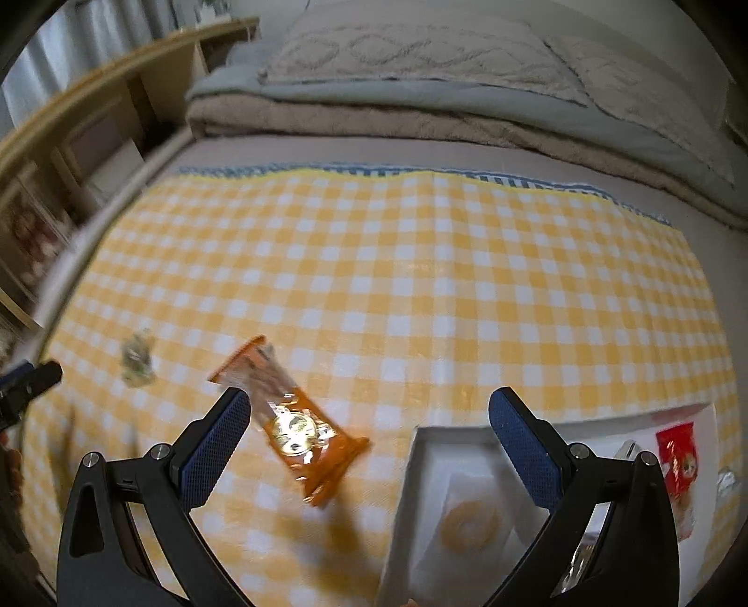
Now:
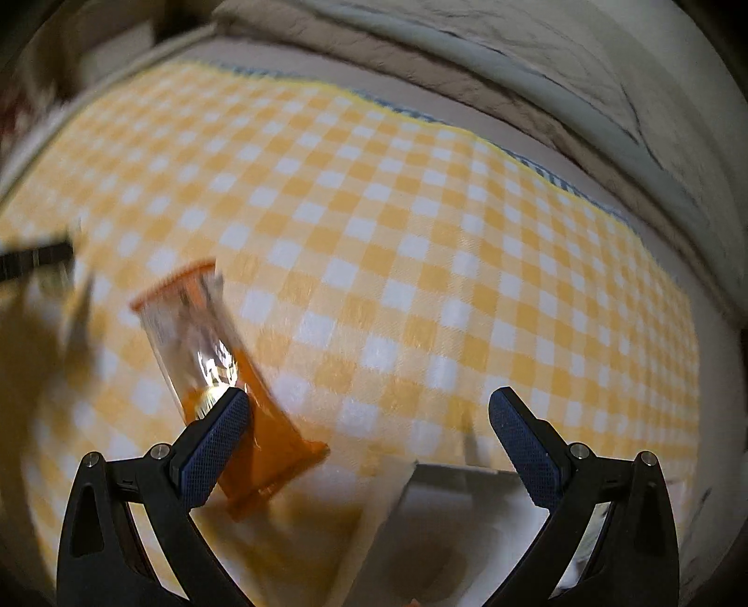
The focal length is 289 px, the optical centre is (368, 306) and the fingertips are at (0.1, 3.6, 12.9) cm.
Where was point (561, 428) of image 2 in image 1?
[561, 392]
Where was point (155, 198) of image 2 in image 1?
[203, 299]
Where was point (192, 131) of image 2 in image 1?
[213, 239]
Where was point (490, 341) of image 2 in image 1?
[478, 338]
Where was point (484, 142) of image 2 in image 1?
[442, 175]
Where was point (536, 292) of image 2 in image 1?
[511, 289]
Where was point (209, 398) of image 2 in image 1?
[282, 424]
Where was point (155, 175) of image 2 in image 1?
[195, 280]
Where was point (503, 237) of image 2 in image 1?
[472, 253]
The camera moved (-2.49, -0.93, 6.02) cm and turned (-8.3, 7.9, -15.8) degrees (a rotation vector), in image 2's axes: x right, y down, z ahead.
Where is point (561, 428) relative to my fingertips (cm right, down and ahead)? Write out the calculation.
In image 1: (561, 392)
Lens distortion: too large to triangulate
Estimated depth ≈ 14.5 cm
Right of the camera ≈ 12.6 cm
Down from the camera ≈ 8.0 cm
Offset = (right, down, depth) - fingertips = (12.6, 8.0, 14.5) - (0.1, 3.6, 12.9) = (12.5, 4.4, 1.6) cm
Between the fingers? no
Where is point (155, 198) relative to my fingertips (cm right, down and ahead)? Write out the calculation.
In image 1: (203, 299)
Lens distortion: too large to triangulate
Estimated depth ≈ 15.9 cm
Right of the camera ≈ -15.7 cm
Down from the camera ≈ -7.9 cm
Offset = (right, down, depth) - fingertips = (-15.7, -7.9, 15.9) - (0.1, 3.6, 12.9) = (-15.8, -11.5, 3.0) cm
Between the fingers? no
